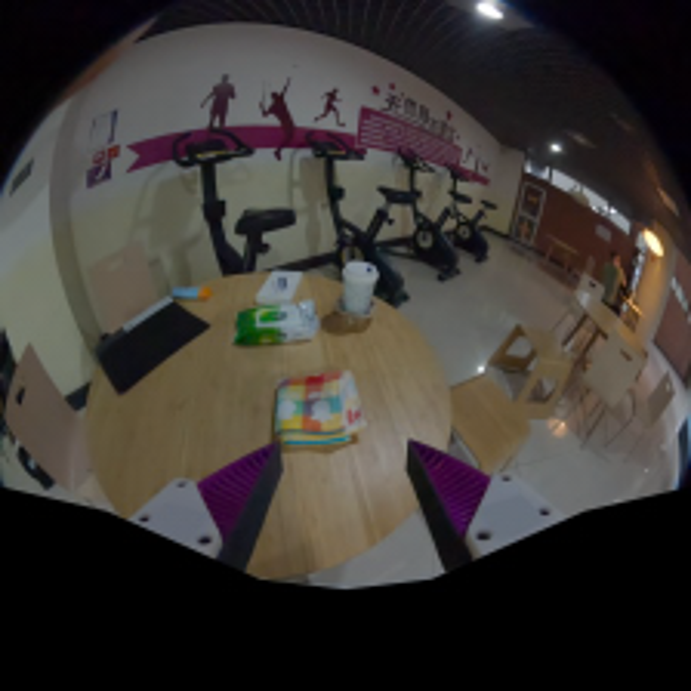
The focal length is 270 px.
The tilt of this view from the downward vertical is 50 deg.
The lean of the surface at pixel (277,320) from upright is 85 deg.
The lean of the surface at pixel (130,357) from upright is 85 deg.
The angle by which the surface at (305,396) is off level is 12 deg.
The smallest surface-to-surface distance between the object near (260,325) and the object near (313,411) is 15.7 cm.
